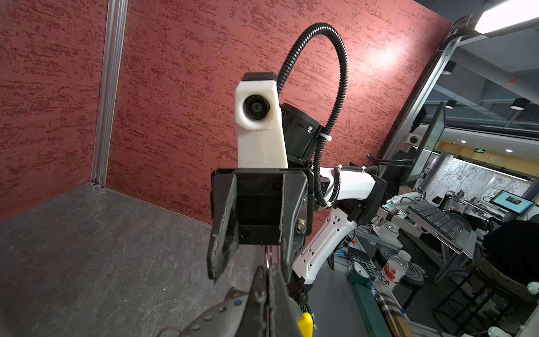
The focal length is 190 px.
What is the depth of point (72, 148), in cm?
62.0
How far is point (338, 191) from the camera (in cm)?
35.3
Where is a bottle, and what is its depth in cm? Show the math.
Location: (392, 273)
Edges: (378, 291), (407, 252)
Apparent span = √((407 − 378)² + (291 − 252)²) = 49 px
Physical span ≈ 18.2 cm
Distance from the camera = focal length × physical span / apparent span = 190 × 18.2 / 49 = 70.6 cm
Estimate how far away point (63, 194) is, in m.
0.616
